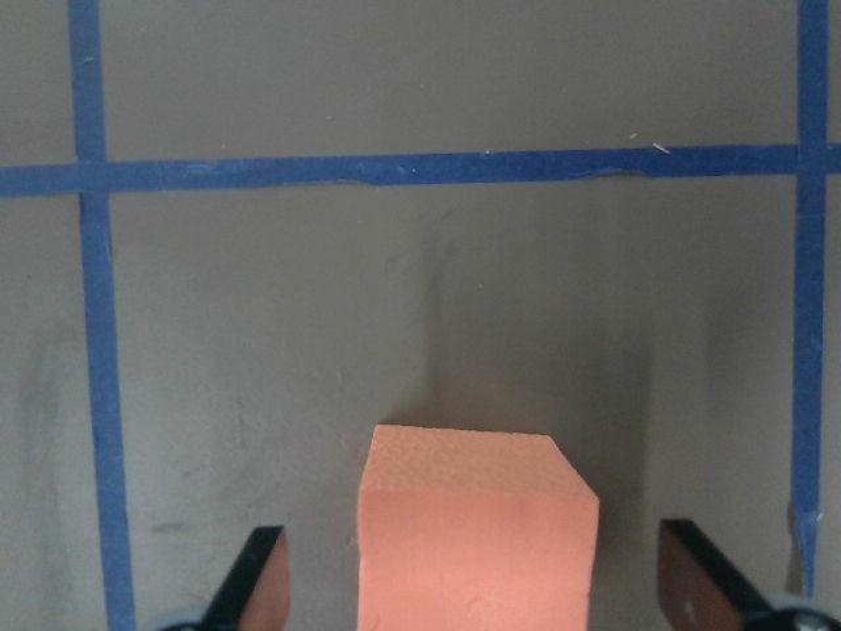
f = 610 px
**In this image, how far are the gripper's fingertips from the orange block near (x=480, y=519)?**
0.6 inches

